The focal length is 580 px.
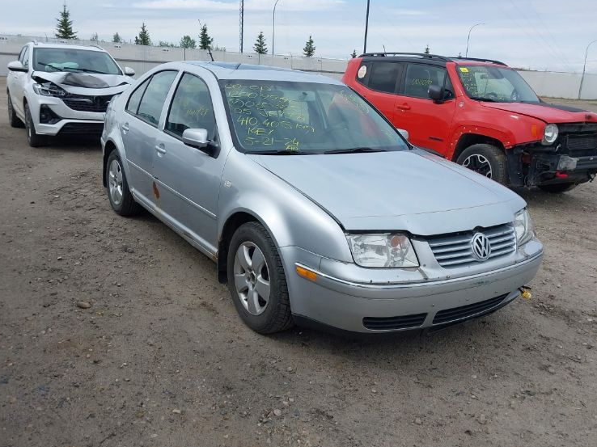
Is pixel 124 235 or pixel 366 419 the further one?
pixel 124 235

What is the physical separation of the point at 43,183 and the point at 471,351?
18.8 feet

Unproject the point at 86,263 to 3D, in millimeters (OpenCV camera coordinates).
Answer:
(-1747, 334, 4727)

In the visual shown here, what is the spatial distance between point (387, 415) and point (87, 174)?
6091 millimetres

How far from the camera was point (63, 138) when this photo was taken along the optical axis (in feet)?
34.8

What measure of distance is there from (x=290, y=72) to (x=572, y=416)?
340 cm

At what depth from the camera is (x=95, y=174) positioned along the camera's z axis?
25.7 ft

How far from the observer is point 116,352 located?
3415 mm

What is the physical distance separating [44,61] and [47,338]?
7771 millimetres

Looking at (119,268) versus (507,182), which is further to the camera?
(507,182)

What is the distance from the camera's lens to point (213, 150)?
13.3 ft

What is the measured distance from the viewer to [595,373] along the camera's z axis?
355 cm

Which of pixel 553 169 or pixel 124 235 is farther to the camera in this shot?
pixel 553 169

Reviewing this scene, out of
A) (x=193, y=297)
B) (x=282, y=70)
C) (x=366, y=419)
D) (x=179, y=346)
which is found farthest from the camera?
(x=282, y=70)

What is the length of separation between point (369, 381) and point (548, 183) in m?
5.12

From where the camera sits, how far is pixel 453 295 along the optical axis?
3.19m

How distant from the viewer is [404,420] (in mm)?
2971

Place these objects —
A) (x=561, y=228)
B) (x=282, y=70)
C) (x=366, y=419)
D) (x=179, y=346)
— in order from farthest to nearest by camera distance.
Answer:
(x=561, y=228)
(x=282, y=70)
(x=179, y=346)
(x=366, y=419)

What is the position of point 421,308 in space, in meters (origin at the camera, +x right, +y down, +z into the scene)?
(0.66, 0.46, 3.13)

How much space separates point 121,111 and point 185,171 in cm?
182

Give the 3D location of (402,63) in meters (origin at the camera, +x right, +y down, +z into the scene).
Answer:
(1.56, -2.41, 8.74)

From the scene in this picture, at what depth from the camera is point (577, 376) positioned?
351cm

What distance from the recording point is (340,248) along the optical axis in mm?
3068
